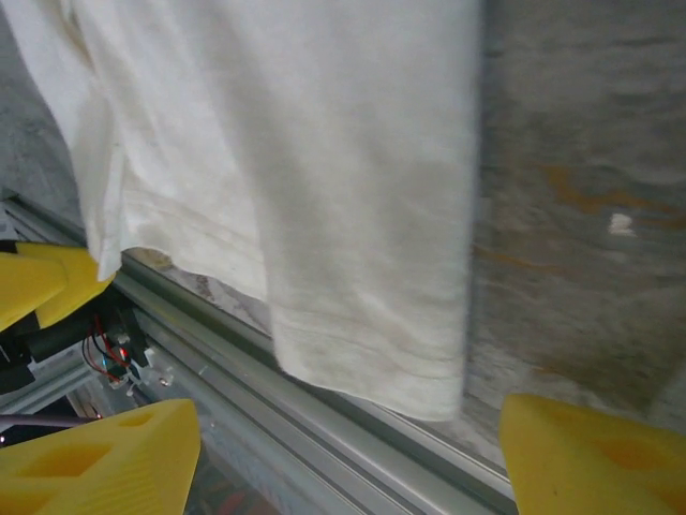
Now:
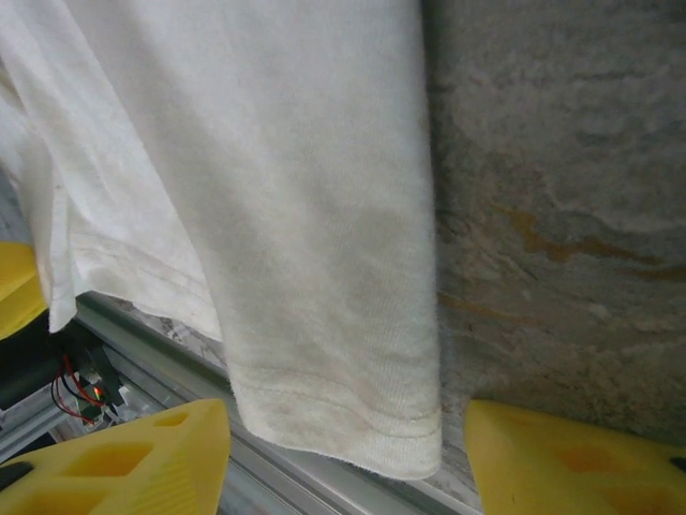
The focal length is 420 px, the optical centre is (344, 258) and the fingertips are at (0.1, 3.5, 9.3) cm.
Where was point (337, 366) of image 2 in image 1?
[371, 312]
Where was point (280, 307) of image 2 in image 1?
[324, 256]
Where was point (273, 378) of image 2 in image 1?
[312, 320]
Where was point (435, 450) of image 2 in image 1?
[457, 394]
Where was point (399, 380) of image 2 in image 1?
[430, 322]
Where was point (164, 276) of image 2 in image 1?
[209, 232]
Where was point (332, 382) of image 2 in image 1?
[366, 327]
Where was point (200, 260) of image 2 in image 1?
[255, 208]
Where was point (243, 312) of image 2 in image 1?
[290, 258]
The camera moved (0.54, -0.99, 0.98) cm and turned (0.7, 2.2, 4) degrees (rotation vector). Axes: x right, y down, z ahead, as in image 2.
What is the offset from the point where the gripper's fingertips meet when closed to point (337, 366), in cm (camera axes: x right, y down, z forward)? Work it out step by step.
Same point in image 1: (371, 312)
Lens distortion: small
Corrected for the turn = (371, 312) rotated by (-0.7, -2.2, -4) degrees = (359, 316)
Parallax in y = 316 - 366 = -50 px
Pixels from centre = 316 - 258 = 58 px
Depth = (focal length × move down - pixels from centre × move ahead) / parallax = (420 × (-0.99) - 58 × 0.98) / (-50) = (-415.8 - 56.84) / (-50) = -472.64 / (-50) = 9.5 cm
Right of the camera = (x - centre x) × depth / focal length = (337 - 344) × 9.5 / 420 = -0.2 cm
Down from the camera = (y - centre y) × depth / focal length = (366 - 258) × 9.5 / 420 = 2.4 cm
From the fingertips = (right, down, depth) - fingertips = (-0.2, 2.4, 9.5) - (0.1, 3.5, 9.3) = (-0.3, -1.1, 0.2) cm
Between the fingers? maybe
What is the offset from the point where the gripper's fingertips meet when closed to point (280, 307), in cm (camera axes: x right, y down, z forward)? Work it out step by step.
Same point in image 1: (324, 256)
Lens distortion: small
Corrected for the turn = (324, 256) rotated by (-0.7, -2.2, -4) degrees = (308, 263)
Parallax in y = 263 - 307 = -44 px
Pixels from centre = 263 - 258 = 5 px
Depth = (focal length × move down - pixels from centre × move ahead) / parallax = (420 × (-0.99) - 5 × 0.98) / (-44) = (-415.8 - 4.9) / (-44) = -420.7 / (-44) = 9.6 cm
Right of the camera = (x - centre x) × depth / focal length = (280 - 344) × 9.6 / 420 = -1.5 cm
Down from the camera = (y - centre y) × depth / focal length = (307 - 258) × 9.6 / 420 = 1.1 cm
From the fingertips = (right, down, depth) - fingertips = (-1.5, 1.1, 9.6) - (0.1, 3.5, 9.3) = (-1.6, -2.4, 0.3) cm
Between the fingers? no
